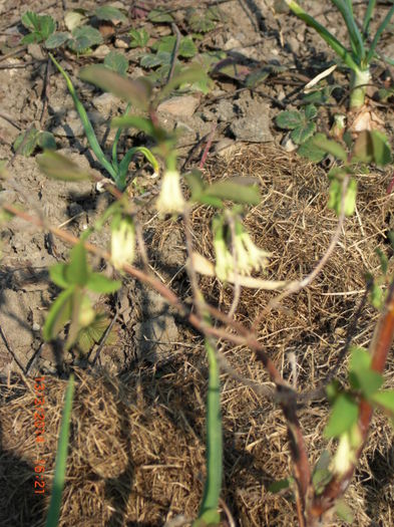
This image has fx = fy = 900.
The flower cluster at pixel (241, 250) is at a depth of 46 centimeters.
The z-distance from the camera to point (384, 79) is 97 centimeters.
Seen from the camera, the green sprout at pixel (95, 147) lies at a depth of 82 centimeters.
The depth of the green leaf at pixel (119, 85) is 42 centimeters.
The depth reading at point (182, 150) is 90 centimeters.
